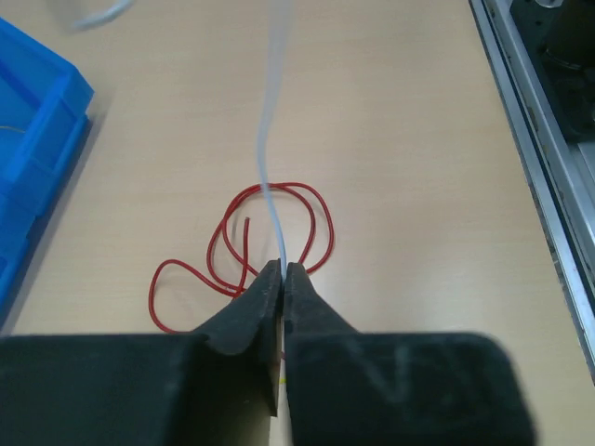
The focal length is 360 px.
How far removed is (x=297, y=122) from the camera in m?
0.352

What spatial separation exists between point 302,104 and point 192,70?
0.471 ft

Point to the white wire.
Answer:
(281, 46)

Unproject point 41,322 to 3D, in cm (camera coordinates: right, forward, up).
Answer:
(-20.3, 28.2, -7.4)

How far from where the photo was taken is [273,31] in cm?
42.7

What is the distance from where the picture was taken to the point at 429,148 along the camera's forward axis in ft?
1.044

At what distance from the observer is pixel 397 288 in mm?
262

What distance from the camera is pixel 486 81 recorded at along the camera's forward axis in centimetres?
34.8

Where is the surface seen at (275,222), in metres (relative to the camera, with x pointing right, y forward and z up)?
(-0.020, 0.297, 0.005)

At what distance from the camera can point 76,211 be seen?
33.2 cm

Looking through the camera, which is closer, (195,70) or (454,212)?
(454,212)

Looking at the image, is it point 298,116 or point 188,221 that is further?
point 298,116

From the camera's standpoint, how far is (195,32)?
444mm

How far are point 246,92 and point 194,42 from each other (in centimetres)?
12.2

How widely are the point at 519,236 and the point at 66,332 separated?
0.350 meters

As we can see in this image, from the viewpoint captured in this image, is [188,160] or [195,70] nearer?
[188,160]

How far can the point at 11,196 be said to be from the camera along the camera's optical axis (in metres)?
0.282

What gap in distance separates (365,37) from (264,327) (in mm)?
404

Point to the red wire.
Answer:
(288, 185)
